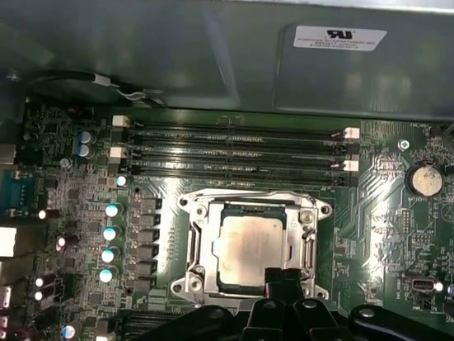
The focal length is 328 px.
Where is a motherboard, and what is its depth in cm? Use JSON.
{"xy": [387, 236], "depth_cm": 21.7}
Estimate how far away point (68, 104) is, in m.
0.215
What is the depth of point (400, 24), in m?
0.101
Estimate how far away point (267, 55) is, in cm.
13.4
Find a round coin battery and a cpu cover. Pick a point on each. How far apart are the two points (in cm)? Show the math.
Round coin battery: at (424, 178), depth ~ 21.5 cm
Cpu cover: at (247, 201), depth ~ 21.5 cm
Offset across the image ~ 11.8 cm
Depth offset = 21.5 - 21.5 = 0.0 cm
Distance = sqrt(offset across the image**2 + depth offset**2) = sqrt(11.8**2 + 0.0**2) = 11.8 cm
